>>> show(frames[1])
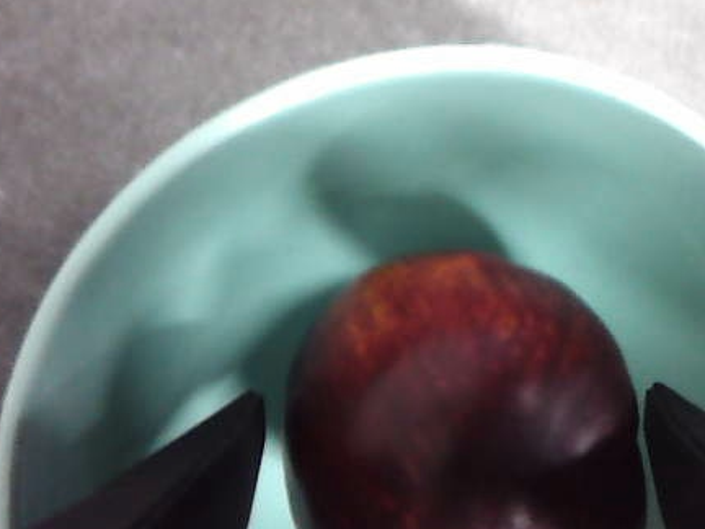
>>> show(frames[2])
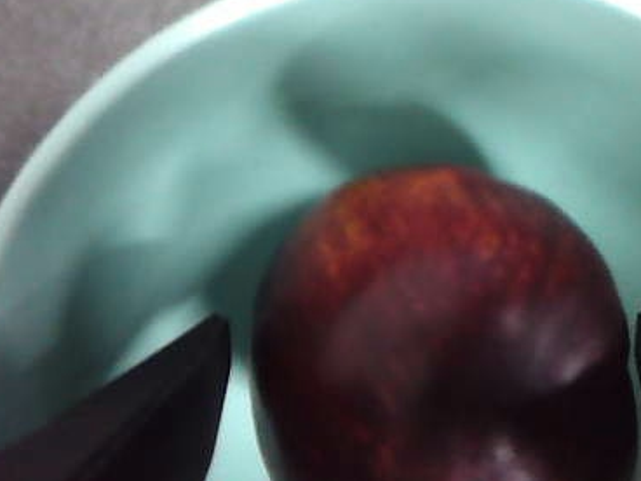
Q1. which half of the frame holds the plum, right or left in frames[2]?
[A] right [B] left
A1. [A]

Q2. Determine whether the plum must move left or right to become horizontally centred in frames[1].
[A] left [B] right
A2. [A]

